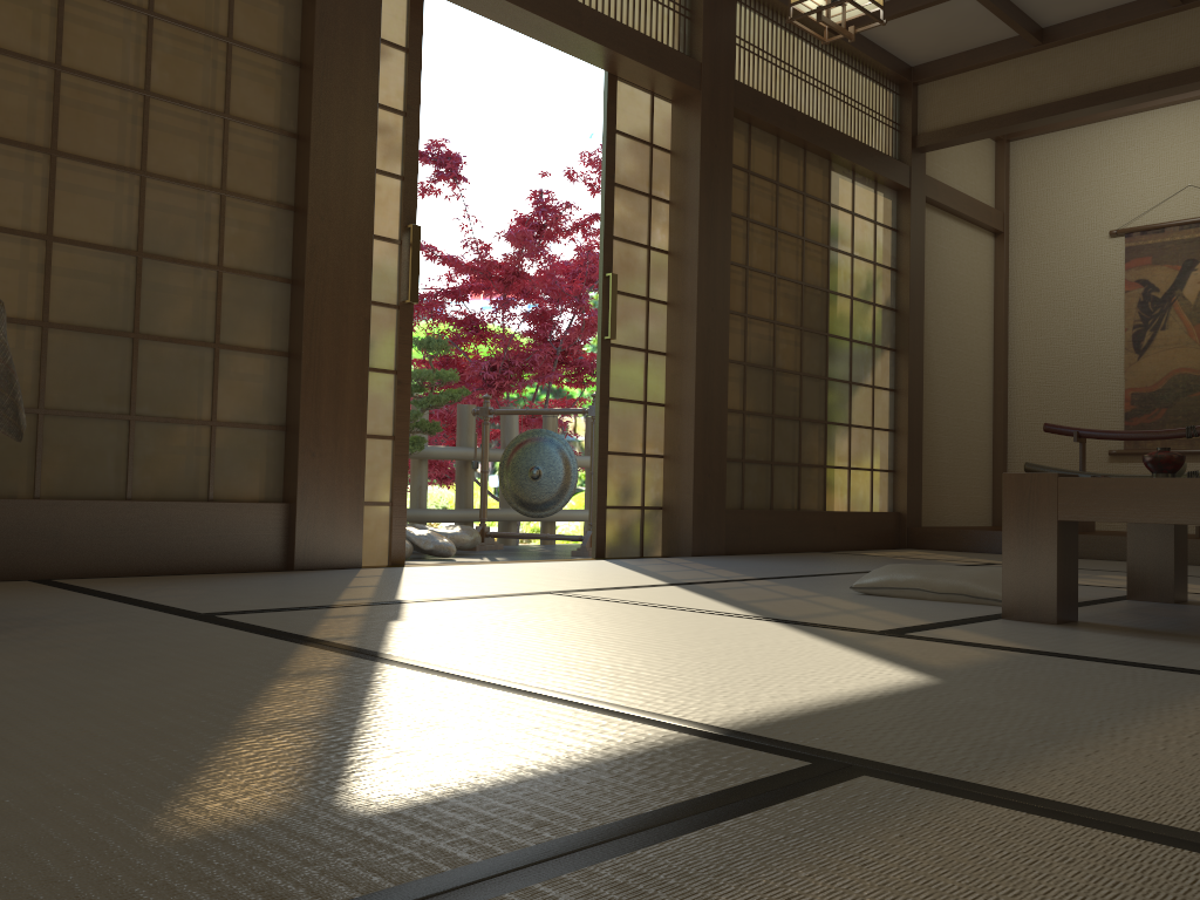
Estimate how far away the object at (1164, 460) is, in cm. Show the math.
Edges: (1142, 461), (1185, 461)
Real span ≈ 11.1 cm
Span in pixels = 1185 − 1142 = 43 px
Focal length ≈ 1040 px
Depth = focal length × real span ÷ span in pixels = 1040 × 11.1 ÷ 43 = 268.5 cm
